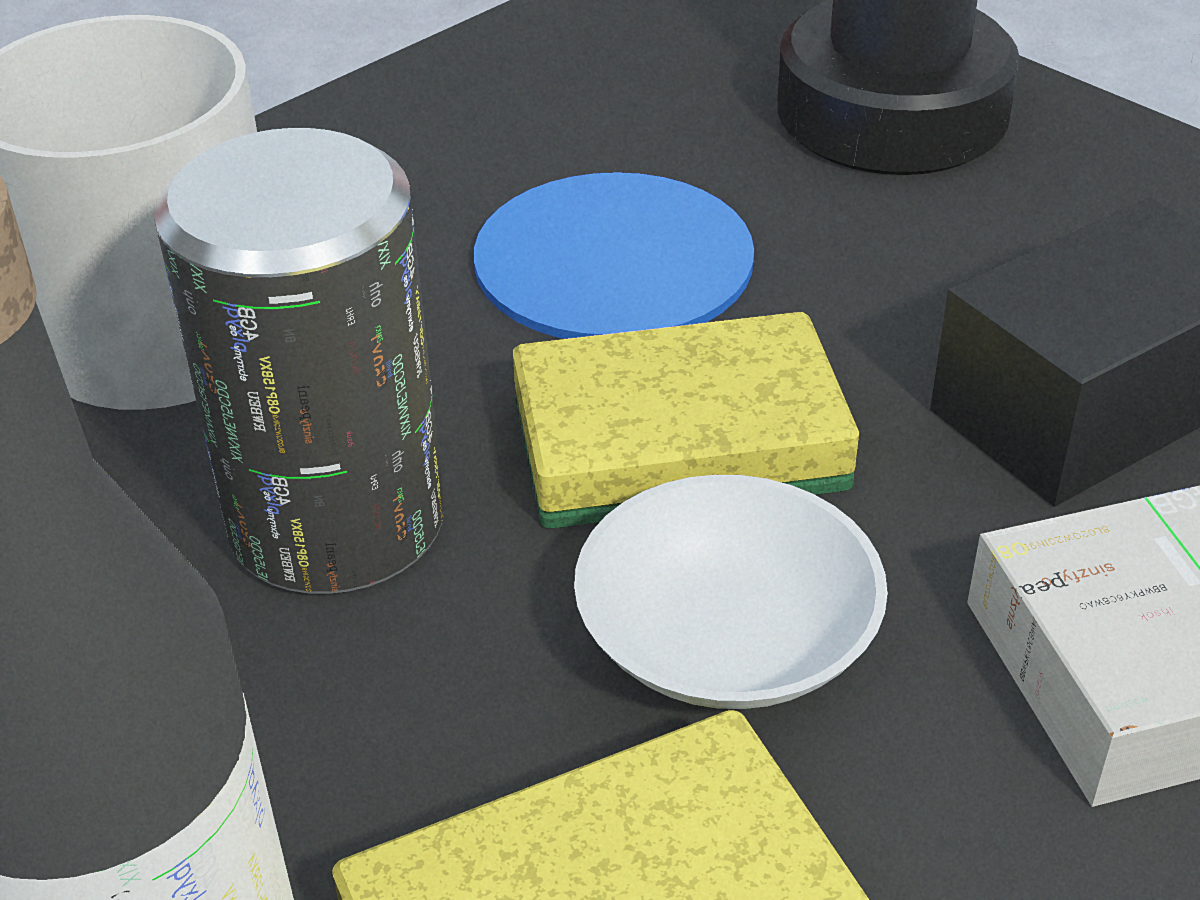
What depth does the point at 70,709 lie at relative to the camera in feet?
0.88

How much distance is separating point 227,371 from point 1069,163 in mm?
371

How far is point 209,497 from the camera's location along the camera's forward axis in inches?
20.73

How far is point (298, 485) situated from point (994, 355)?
212 mm

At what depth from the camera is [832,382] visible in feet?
1.72

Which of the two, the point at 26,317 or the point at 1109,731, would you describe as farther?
the point at 1109,731

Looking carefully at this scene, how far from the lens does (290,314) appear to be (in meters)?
0.42

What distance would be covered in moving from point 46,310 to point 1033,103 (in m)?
0.40

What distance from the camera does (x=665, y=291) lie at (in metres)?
0.60

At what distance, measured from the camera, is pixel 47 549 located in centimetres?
26.0

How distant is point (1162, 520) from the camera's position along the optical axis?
0.47 meters

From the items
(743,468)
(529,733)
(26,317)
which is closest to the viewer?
(26,317)

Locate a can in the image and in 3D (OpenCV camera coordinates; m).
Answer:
(307, 354), at (-0.075, -0.024, 0.431)

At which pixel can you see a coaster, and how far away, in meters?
(613, 255), 0.613 meters

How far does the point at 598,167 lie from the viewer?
66.5cm

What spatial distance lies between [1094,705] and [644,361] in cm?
18.3

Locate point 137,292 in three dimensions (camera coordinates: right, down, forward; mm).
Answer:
(-145, -49, 528)

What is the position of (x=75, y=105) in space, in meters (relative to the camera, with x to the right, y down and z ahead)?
(-0.178, -0.117, 0.572)

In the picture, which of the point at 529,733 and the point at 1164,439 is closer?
the point at 529,733
